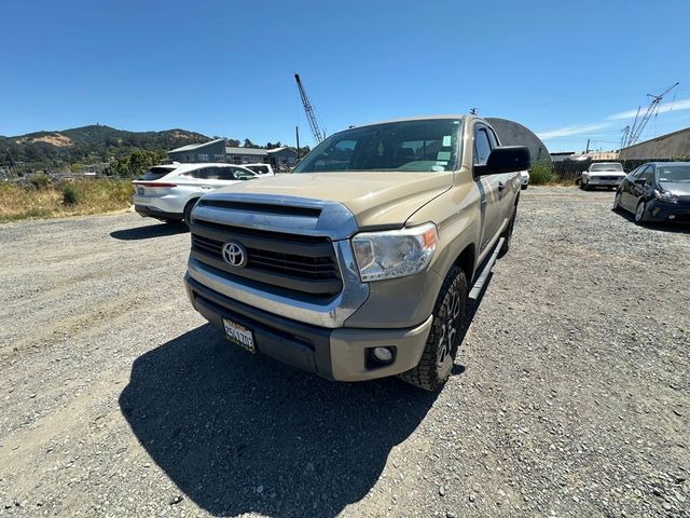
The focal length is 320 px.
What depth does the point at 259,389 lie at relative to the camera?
240 cm

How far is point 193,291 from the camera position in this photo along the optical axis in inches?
93.9

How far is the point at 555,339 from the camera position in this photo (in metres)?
3.02

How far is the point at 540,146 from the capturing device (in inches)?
1265

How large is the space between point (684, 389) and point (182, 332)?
13.8 ft

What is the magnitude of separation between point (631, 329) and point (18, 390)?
17.6 ft

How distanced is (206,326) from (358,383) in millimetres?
1723

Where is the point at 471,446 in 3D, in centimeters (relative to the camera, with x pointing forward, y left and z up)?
(192, -76, -112)

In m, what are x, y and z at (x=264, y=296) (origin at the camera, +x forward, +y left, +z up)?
(1.86, 0.46, -0.22)

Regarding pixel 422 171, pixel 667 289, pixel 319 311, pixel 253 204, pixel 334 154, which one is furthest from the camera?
pixel 667 289

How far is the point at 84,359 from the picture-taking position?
2.82m

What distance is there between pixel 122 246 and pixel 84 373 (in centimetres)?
505

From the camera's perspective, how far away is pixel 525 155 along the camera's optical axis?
2.61 metres

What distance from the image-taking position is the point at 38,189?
15.4 m

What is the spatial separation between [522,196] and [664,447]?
15888 millimetres

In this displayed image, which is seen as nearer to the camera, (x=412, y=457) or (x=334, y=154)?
(x=412, y=457)

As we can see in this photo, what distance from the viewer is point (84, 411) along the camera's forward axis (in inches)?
87.8

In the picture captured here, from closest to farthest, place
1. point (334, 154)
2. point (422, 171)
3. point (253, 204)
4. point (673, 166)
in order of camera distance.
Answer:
point (253, 204) < point (422, 171) < point (334, 154) < point (673, 166)

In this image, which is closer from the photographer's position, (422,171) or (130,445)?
(130,445)

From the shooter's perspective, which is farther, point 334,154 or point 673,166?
point 673,166

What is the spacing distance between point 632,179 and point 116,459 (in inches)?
482

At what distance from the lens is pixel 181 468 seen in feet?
5.90

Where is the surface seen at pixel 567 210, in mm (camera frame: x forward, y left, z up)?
(10609, -7360, 1586)
